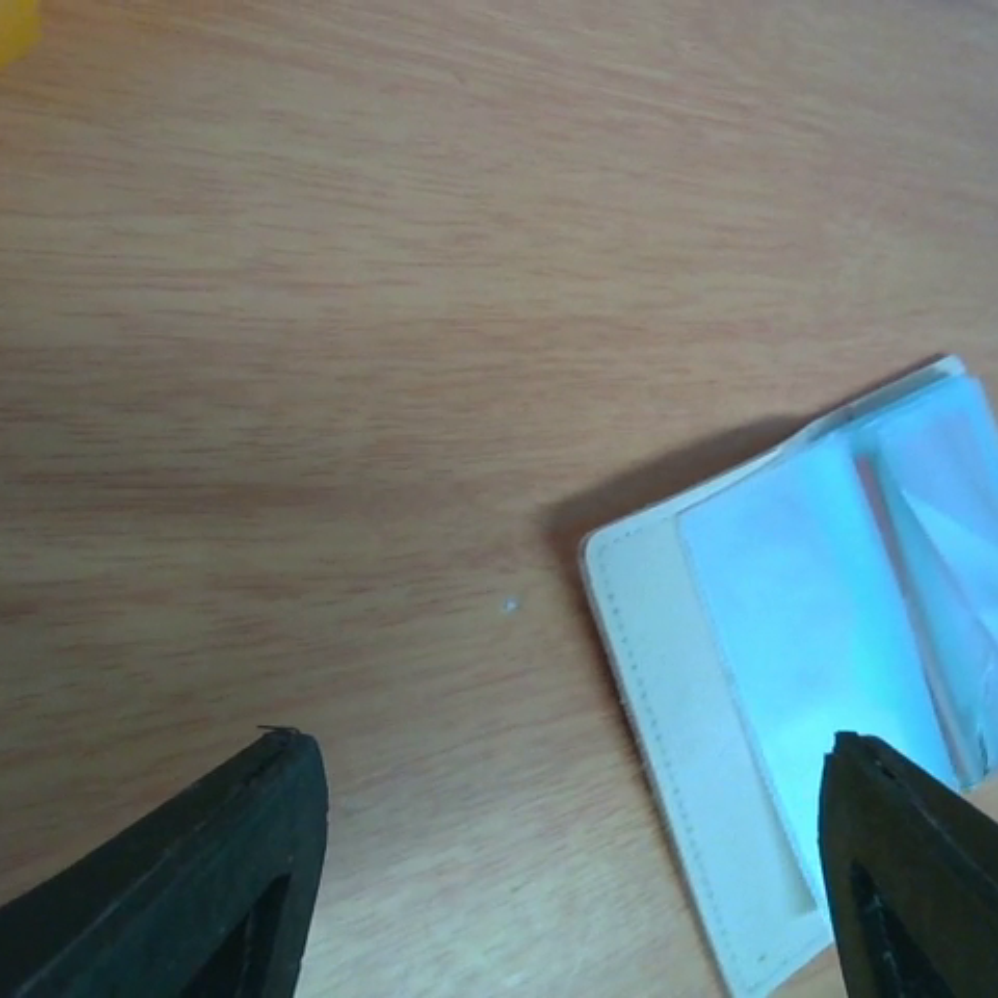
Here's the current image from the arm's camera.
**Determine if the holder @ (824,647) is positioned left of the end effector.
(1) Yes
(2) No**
2

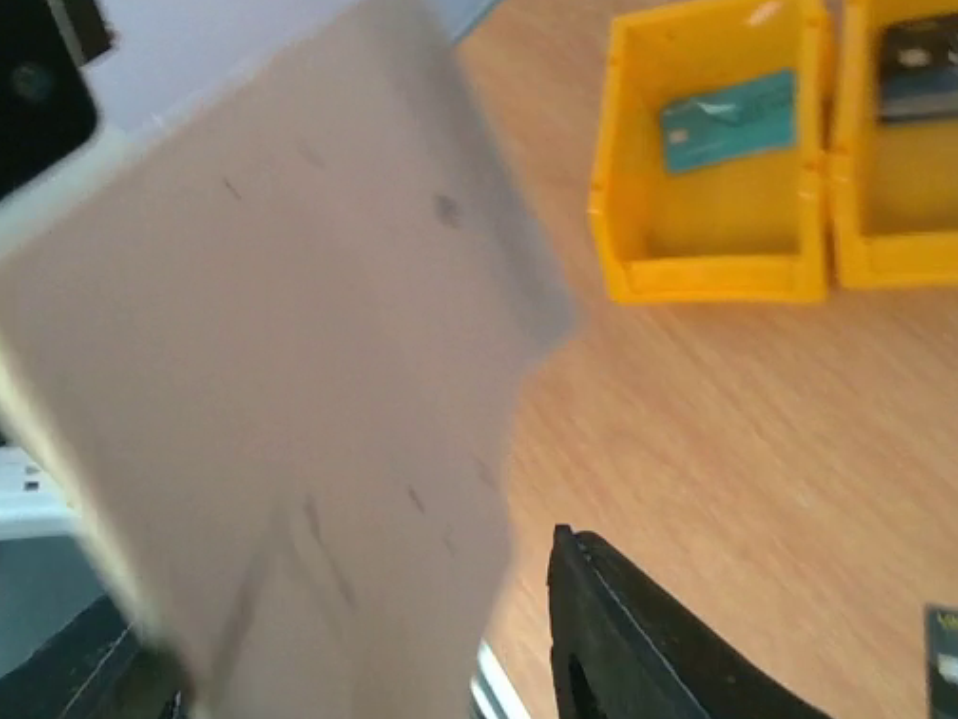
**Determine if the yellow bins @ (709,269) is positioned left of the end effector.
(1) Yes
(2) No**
2

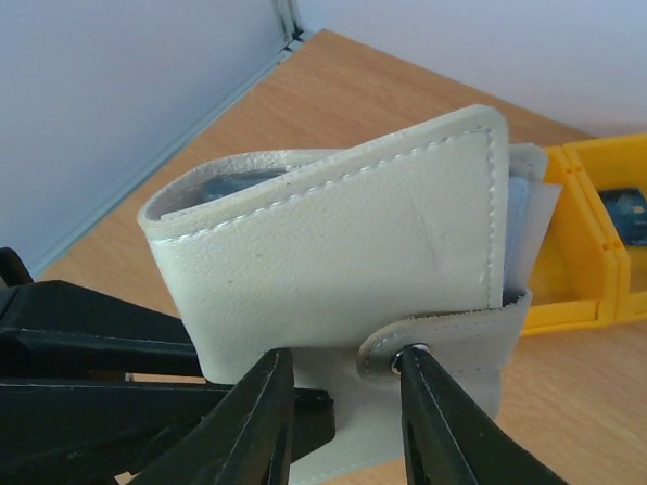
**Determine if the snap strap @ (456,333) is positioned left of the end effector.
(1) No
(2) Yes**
1

